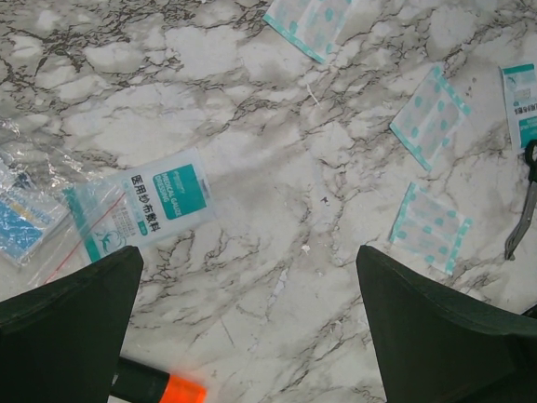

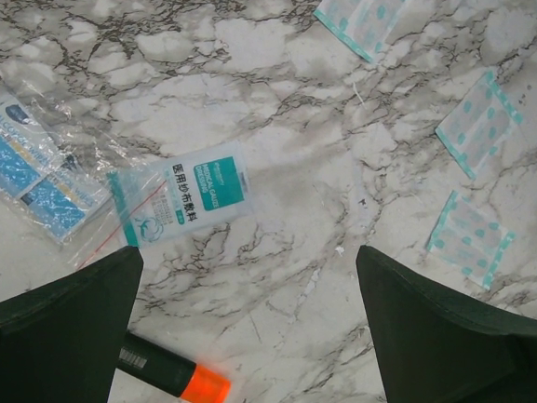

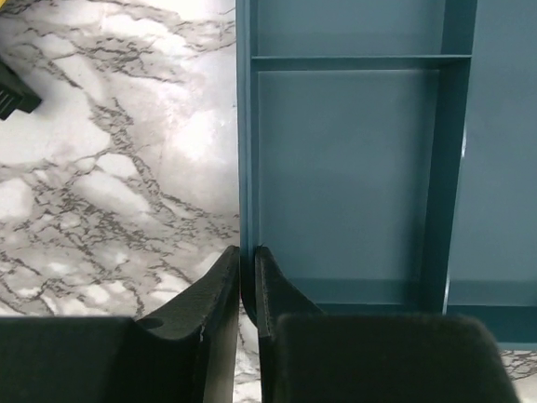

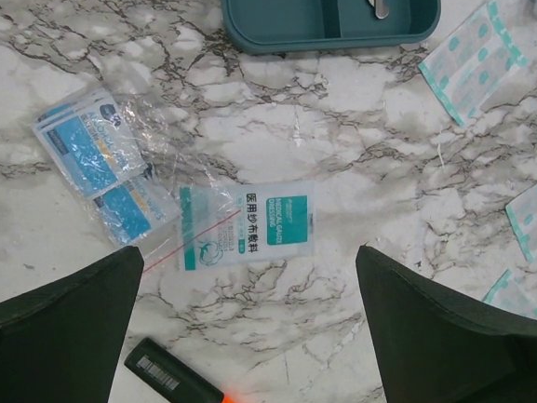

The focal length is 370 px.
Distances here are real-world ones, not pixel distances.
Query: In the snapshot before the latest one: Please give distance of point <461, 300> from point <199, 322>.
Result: 13.7 cm
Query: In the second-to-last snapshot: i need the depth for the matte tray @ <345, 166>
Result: 15.7 cm
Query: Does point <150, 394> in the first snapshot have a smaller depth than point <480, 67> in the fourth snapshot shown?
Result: yes
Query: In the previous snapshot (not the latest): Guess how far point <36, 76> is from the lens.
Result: 15.3 cm
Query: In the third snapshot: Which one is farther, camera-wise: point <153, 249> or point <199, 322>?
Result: point <153, 249>
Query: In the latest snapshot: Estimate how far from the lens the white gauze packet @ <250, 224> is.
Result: 26.7 cm
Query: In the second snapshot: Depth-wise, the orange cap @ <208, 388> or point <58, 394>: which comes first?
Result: point <58, 394>
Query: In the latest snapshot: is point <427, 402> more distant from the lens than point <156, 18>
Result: no
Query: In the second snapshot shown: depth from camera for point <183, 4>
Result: 27.4 cm
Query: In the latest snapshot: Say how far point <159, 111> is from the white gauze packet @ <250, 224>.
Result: 10.0 cm
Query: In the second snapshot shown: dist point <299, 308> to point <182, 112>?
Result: 18.5 cm
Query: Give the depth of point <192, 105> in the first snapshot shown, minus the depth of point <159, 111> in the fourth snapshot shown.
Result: 4.4 cm
